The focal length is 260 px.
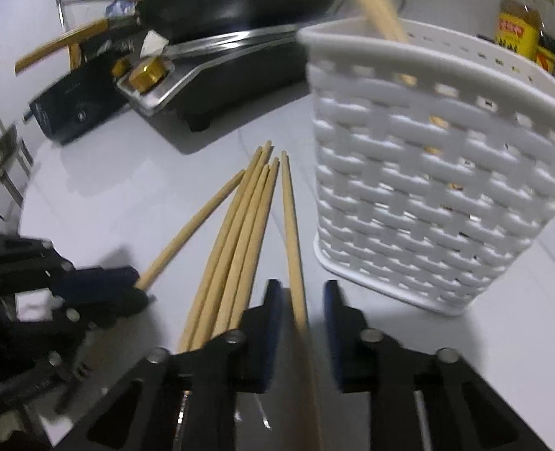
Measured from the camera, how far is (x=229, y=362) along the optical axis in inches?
2.69

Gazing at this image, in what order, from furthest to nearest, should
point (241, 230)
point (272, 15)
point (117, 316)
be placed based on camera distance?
point (272, 15)
point (241, 230)
point (117, 316)

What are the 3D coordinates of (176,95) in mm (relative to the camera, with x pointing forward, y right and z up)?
(193, -91, 113)

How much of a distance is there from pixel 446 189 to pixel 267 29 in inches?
10.98

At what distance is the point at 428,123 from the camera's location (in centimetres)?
5.4

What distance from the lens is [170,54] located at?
26.6cm

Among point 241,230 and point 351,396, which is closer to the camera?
point 351,396

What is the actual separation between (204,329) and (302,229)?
3.33 inches

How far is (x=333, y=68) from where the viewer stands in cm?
5.8

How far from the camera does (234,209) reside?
0.175 metres

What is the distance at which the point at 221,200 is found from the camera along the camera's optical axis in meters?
0.187

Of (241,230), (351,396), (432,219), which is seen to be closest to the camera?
(432,219)

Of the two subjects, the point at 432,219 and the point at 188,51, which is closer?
the point at 432,219

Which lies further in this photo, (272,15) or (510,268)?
(272,15)

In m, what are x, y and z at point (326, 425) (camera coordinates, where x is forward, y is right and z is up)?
(0.089, 0.019, -0.091)

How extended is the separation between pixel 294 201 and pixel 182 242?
3.26 inches

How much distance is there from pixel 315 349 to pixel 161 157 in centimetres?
23.2

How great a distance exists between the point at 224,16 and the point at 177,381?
0.324m

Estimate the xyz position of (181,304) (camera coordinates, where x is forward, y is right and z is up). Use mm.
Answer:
(138, -57, -46)

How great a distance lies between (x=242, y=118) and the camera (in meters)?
0.270

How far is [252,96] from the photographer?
28.3 cm

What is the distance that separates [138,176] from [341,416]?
258 mm

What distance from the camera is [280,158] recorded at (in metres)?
0.210
